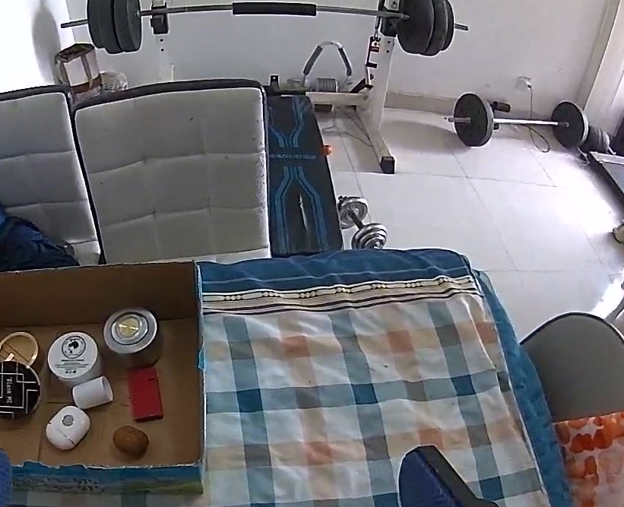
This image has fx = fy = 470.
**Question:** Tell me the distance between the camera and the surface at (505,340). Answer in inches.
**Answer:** 24.2

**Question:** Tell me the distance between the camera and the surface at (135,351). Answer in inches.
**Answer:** 20.0

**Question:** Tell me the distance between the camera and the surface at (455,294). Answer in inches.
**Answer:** 25.8

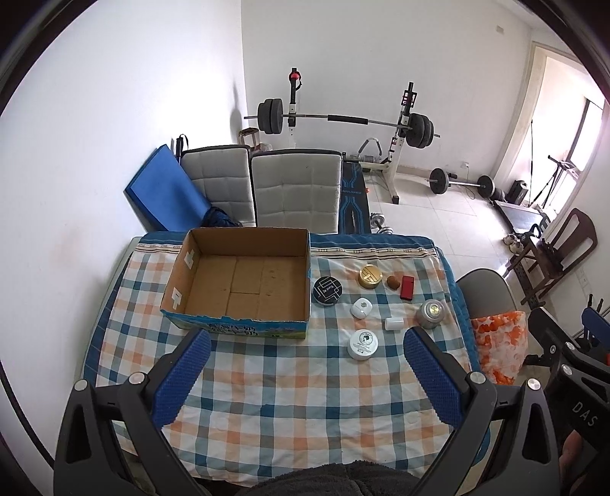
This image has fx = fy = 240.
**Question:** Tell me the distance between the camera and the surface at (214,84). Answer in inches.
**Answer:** 45.8

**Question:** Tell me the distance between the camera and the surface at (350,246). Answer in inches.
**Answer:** 27.1

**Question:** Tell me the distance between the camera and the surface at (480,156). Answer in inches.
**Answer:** 78.6

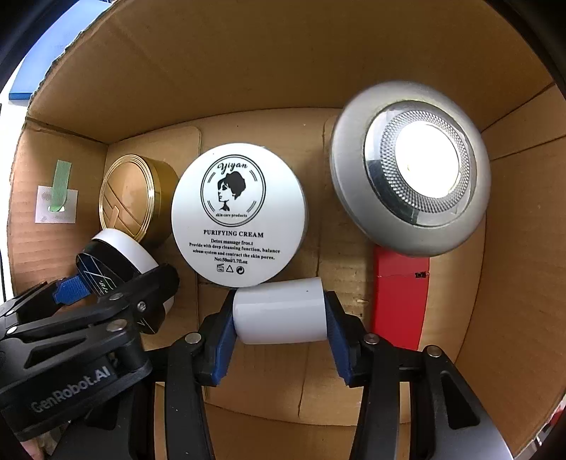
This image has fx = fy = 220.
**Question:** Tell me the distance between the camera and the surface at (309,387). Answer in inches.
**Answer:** 4.8

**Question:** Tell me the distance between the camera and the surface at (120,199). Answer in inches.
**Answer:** 4.1

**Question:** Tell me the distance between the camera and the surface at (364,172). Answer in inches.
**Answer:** 2.4

